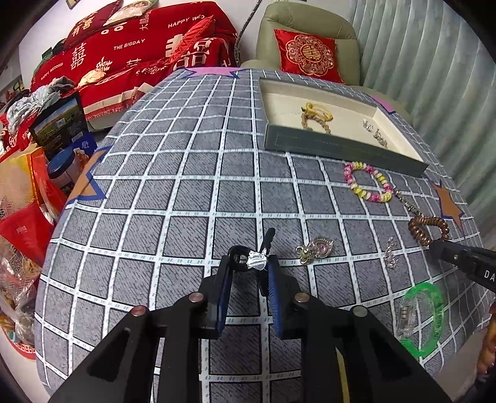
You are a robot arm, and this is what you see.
how wide would u say the heart pendant is
Best guess: 1.6 cm.
